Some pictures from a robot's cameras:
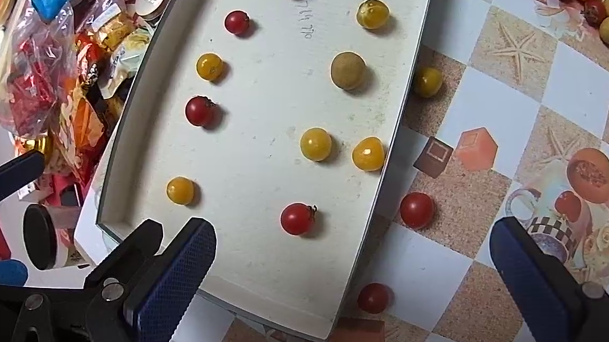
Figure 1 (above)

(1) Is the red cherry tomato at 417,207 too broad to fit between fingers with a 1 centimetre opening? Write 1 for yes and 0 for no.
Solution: 1
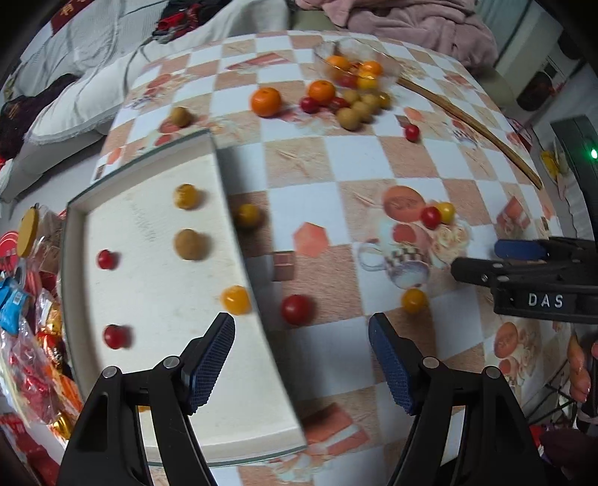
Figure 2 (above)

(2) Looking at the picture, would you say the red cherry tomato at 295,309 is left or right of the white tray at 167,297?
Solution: Right.
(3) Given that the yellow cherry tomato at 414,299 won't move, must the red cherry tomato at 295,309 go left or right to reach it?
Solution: Right.
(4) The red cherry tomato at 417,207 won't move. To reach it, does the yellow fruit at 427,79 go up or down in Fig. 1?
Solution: Down.
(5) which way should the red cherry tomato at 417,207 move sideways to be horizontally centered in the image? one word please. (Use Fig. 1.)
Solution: Left.
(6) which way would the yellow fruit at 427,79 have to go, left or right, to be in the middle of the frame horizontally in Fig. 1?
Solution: Left.
